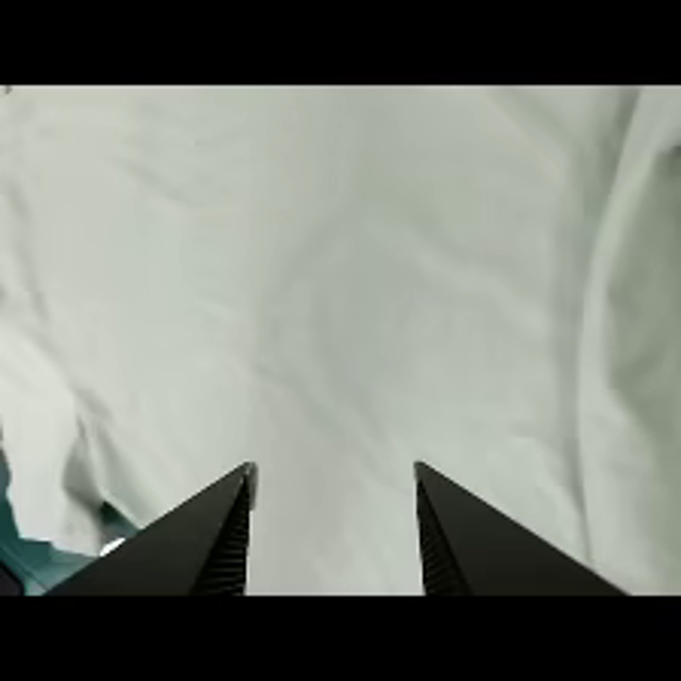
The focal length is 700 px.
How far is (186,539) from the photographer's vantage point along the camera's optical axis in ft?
0.398

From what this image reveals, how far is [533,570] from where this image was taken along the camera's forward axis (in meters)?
0.109

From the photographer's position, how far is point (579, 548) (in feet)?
0.957

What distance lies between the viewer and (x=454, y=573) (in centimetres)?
12.9

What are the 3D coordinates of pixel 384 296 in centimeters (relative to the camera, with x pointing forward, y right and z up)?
(32.9, 4.2, 3.9)

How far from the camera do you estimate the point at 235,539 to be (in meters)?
0.146

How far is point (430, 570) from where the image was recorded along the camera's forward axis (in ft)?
0.493

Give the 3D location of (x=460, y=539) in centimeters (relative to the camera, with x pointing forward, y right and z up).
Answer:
(12.6, 3.0, -2.9)

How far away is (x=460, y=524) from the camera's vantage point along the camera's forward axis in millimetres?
129

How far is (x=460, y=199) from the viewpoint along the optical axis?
29.5 centimetres

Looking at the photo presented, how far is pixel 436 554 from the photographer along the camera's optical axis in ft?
0.472

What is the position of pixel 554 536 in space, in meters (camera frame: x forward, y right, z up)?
(0.299, 0.111, -0.068)

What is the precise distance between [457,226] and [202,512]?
207 mm

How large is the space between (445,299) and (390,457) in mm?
85
